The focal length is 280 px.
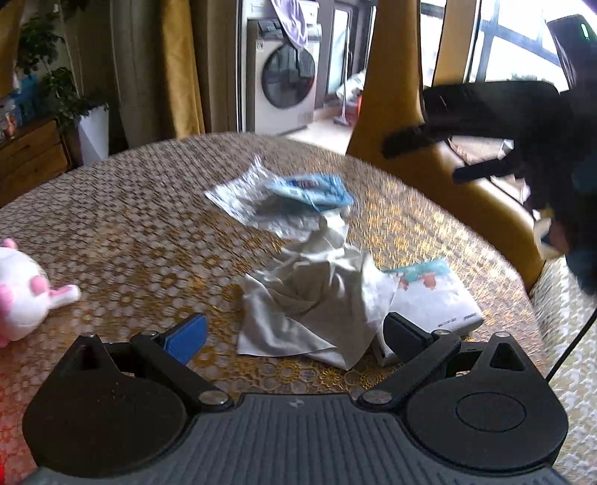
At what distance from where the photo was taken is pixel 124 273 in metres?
0.259

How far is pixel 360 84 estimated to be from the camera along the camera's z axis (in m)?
2.083

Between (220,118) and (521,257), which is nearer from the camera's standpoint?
(521,257)

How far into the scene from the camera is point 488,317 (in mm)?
240

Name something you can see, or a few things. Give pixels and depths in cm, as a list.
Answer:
- crumpled white cloth [313, 298]: 23.1 cm
- white tissue pack [433, 298]: 22.7 cm
- blue face mask [306, 190]: 36.5 cm

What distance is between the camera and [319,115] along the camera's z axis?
209.3cm

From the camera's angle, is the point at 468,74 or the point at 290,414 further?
the point at 468,74

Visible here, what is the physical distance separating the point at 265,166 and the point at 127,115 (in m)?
1.396

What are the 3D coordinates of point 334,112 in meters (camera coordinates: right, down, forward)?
(0.337, -1.175, 2.192)

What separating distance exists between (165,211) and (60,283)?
0.551 feet

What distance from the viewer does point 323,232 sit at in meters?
0.267

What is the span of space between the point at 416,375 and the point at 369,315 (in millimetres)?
155

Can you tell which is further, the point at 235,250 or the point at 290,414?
the point at 235,250

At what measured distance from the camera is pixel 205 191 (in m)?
0.370

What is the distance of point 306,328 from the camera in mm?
223

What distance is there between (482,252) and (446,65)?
0.654 m

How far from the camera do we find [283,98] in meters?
1.640

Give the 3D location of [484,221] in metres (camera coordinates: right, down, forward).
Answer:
(0.430, -0.064, 0.530)
